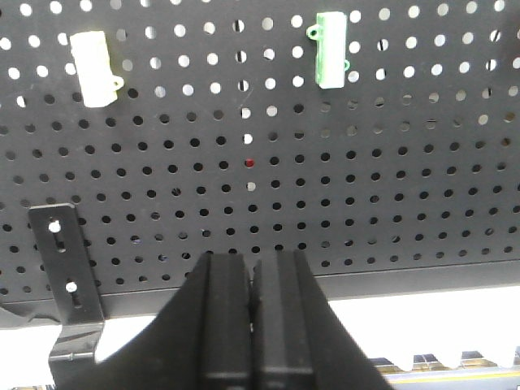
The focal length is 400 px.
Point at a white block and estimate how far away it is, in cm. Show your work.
Position in the image: (93, 66)
Edge pixels: (89, 32), (106, 104)
Size in pixels = √((106 − 89)² + (104 − 32)²) = 74 px
Actual size ≈ 3.8 cm
Depth = focal length × actual size / size in pixels = 400 × 3.8 / 74 = 20.5 cm
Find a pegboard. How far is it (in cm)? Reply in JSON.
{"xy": [267, 188], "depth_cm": 26.1}
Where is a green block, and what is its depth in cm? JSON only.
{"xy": [329, 49], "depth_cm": 21.2}
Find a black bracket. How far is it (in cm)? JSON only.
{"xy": [66, 280], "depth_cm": 27.9}
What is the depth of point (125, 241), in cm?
27.2
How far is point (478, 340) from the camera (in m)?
0.28
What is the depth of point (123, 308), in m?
0.29
